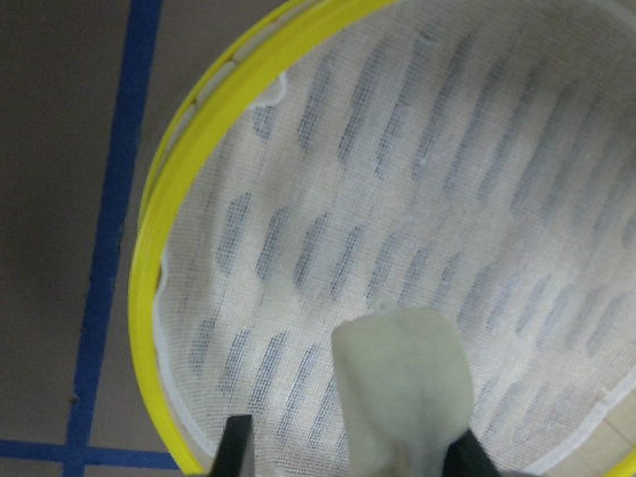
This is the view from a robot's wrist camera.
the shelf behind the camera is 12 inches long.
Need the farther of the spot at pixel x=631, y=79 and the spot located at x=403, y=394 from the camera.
spot at pixel x=631, y=79
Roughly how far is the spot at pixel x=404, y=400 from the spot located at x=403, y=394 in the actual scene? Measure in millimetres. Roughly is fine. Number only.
2
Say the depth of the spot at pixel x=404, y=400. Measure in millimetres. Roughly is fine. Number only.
143
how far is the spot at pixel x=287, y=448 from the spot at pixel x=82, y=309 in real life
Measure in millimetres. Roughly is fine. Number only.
103
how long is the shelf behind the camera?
it's 12 inches long.
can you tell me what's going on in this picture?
a blurry pale object is by the dark gripper fingers, above a round yellow-rimmed thing lined with a white patterned sheet, on a dark surface with blue lines.
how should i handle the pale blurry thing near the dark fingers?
hold it gently around its sides and don't squeeze hard, since it could be soft.
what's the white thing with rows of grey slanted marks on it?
it looks like a sheet of thin textured cloth or paper towel.
